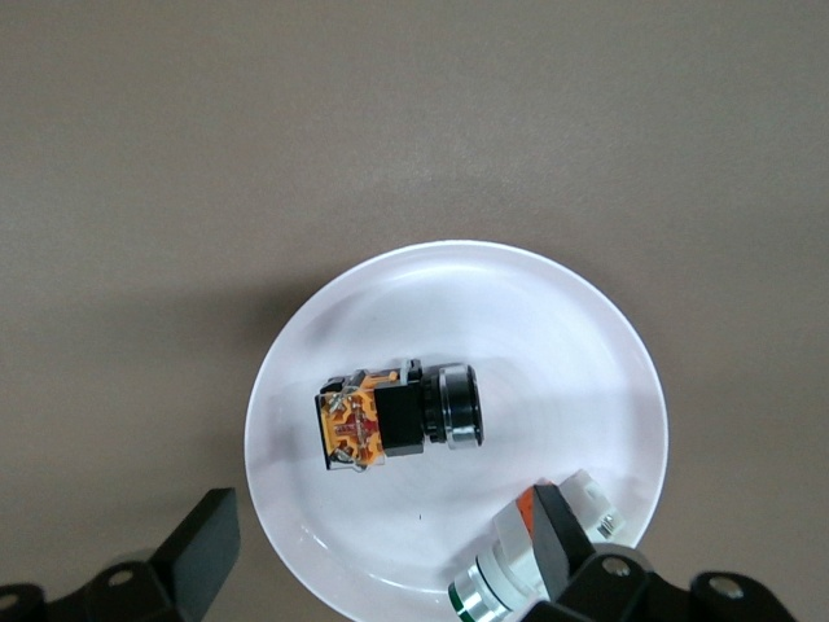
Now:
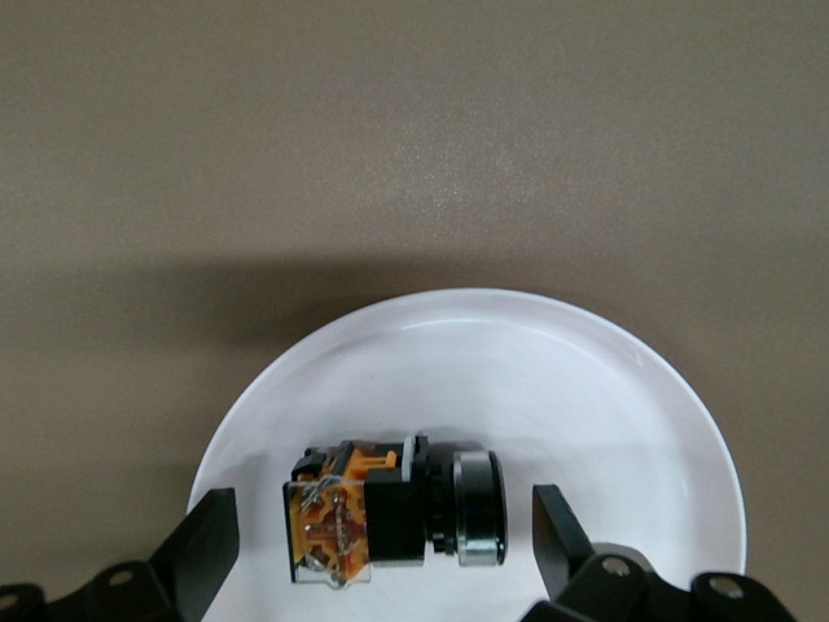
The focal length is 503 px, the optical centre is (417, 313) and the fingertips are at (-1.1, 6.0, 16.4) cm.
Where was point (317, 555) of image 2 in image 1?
[344, 448]
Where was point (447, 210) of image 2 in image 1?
[420, 188]
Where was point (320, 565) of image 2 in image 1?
[347, 456]
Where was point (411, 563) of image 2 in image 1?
[414, 449]
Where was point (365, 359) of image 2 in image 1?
[368, 305]
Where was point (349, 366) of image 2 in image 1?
[356, 310]
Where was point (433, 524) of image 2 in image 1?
[427, 417]
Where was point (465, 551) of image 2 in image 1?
[452, 436]
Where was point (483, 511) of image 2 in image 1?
[463, 405]
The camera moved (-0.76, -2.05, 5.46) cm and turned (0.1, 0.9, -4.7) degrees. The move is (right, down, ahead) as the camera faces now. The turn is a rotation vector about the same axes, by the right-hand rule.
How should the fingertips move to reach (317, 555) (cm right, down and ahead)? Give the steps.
Same point in image 1: (344, 448)
Lens distortion: small
With the camera's turn undone = (344, 448) rotated by (-0.1, -0.9, 4.7) degrees = (325, 443)
Shift in y = 443 - 555 = -112 px
Pixels from centre = 443 - 313 = 130 px
Depth = (focal length * move down - pixels from centre * move ahead) / shift = (503 * (-2.05) - 130 * 5.46) / (-112) = (-1031.15 - 709.8) / (-112) = -1740.95 / (-112) = 15.5 cm
Right of the camera = (x - centre x) * depth / focal length = (317 - 417) * 15.5 / 503 = -3.1 cm
Down from the camera = (y - centre y) * depth / focal length = (555 - 313) * 15.5 / 503 = 7.5 cm
Offset = (right, down, depth) - fingertips = (-3.1, 7.5, 15.5) - (-1.1, 6.0, 16.4) = (-2.0, 1.5, -0.9) cm
Between the fingers? maybe
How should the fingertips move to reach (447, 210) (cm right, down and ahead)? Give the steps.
Same point in image 1: (420, 188)
Lens distortion: small
With the camera's turn undone = (420, 188) rotated by (-0.1, -0.9, 4.7) degrees = (422, 189)
Shift in x = 422 - 447 = -25 px
Pixels from centre = 422 - 417 = 5 px
Depth = (focal length * move right - pixels from centre * move ahead) / shift = (503 * (-0.76) - 5 * 5.46) / (-25) = (-382.28 - 27.3) / (-25) = -409.58 / (-25) = 16.4 cm
Right of the camera = (x - centre x) * depth / focal length = (447 - 417) * 16.4 / 503 = 1.0 cm
Down from the camera = (y - centre y) * depth / focal length = (210 - 313) * 16.4 / 503 = -3.4 cm
Offset = (right, down, depth) - fingertips = (1.0, -3.4, 16.4) - (-1.1, 6.0, 16.4) = (2.1, -9.4, 0.0) cm
Between the fingers? no
